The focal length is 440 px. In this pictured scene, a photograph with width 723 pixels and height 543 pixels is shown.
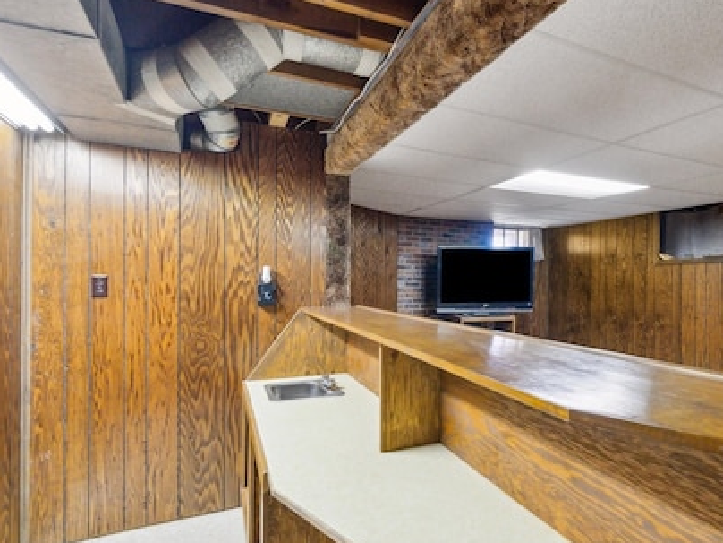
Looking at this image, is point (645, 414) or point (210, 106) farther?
point (210, 106)

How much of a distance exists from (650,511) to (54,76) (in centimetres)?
223

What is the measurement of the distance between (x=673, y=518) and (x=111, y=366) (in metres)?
2.66

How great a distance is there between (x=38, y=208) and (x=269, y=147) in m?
1.22

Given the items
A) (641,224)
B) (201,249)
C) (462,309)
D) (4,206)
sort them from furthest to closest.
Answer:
1. (462,309)
2. (641,224)
3. (201,249)
4. (4,206)

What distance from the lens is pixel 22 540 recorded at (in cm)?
240

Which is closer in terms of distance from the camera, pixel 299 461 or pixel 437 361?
pixel 437 361

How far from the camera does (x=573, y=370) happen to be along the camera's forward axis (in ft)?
2.83

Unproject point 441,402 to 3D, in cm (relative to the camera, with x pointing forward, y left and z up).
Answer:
(145, -28, -45)

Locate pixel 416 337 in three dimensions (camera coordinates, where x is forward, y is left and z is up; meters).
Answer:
(1.31, -0.18, -0.20)

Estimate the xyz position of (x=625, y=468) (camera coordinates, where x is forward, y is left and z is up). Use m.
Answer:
(0.78, -0.52, -0.38)

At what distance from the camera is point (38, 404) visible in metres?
2.46

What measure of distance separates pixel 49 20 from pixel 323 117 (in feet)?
4.28

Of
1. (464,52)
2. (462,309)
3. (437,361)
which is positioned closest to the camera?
(437,361)

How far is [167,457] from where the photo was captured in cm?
260

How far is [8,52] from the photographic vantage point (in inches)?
62.4

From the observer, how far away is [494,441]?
1175 mm

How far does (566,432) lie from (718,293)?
3.57m

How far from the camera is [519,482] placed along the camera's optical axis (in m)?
1.07

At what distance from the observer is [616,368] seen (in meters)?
0.86

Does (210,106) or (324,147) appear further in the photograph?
(324,147)

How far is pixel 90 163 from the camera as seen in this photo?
8.34 ft

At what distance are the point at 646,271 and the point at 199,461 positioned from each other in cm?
419
